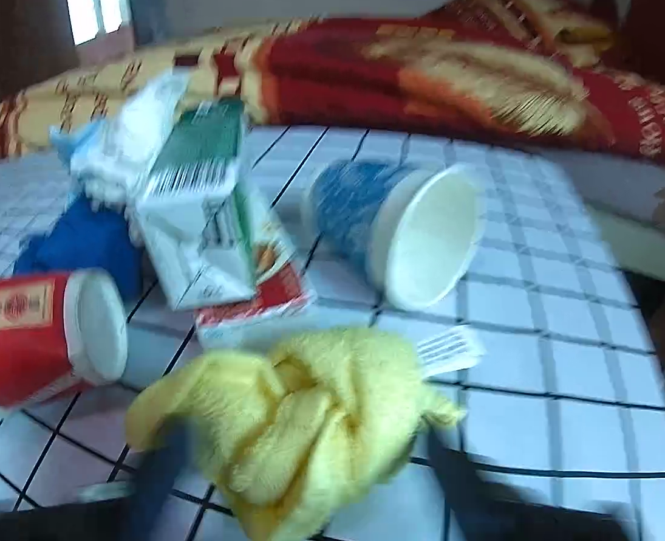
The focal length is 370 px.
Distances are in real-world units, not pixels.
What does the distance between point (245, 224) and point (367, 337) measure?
6.3cm

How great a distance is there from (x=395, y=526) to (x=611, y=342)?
0.16 m

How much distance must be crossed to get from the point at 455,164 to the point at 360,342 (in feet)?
0.92

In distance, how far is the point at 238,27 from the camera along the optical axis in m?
1.63

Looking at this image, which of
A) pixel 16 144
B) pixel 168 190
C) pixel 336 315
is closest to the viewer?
pixel 168 190

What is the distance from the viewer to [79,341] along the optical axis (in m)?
0.13

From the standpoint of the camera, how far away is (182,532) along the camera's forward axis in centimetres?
10.5

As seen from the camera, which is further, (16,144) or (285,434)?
(16,144)

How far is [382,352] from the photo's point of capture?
0.371ft

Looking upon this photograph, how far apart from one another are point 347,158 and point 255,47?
26.8cm

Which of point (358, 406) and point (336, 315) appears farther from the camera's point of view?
point (336, 315)

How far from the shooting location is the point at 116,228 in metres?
0.18

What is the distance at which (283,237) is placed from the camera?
18.5 centimetres

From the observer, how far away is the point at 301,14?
1.57 meters

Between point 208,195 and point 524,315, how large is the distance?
169 mm

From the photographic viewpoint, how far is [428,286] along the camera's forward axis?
189 millimetres

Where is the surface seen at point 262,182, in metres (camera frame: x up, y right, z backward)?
(0.078, -0.060, -0.317)

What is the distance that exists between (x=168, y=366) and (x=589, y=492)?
8.08 inches

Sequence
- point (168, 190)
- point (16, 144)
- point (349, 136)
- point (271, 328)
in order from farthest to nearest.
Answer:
1. point (16, 144)
2. point (349, 136)
3. point (271, 328)
4. point (168, 190)

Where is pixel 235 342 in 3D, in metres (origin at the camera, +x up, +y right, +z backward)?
(-0.029, -0.040, -0.148)

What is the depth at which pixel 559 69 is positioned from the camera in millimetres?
398

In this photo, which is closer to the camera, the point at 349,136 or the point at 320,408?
the point at 320,408

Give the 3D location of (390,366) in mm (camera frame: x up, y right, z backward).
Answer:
(-29, 18, -111)
